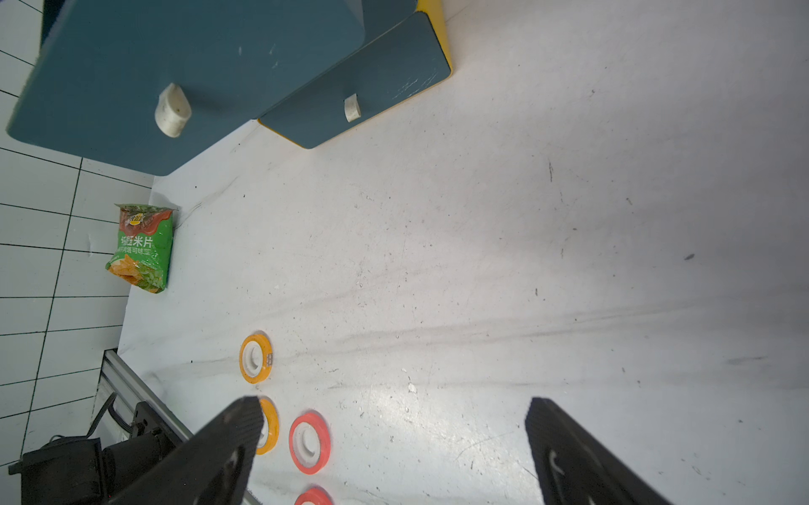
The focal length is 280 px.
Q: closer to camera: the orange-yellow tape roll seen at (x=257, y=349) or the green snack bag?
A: orange-yellow tape roll
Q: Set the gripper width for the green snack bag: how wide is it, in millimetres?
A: 96
